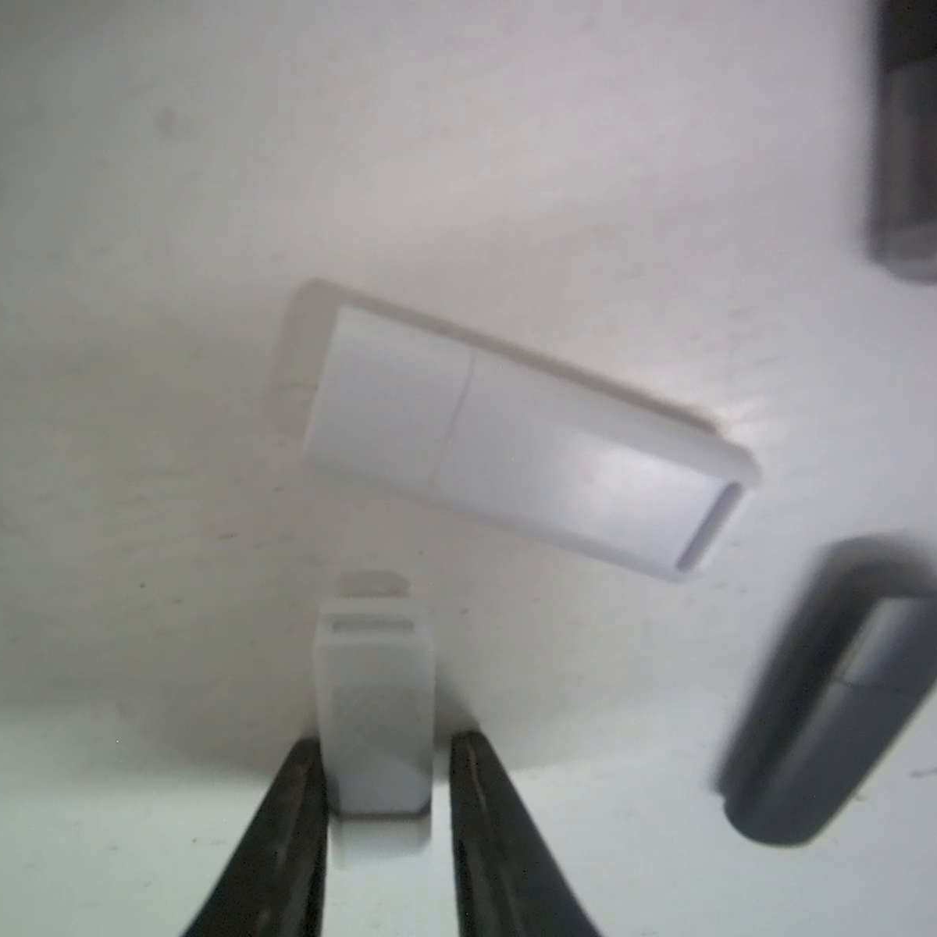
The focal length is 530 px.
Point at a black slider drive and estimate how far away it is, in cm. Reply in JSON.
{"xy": [884, 626], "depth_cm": 7.1}
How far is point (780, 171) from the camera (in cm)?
5.4
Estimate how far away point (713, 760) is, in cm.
9.3
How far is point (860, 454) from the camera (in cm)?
6.7
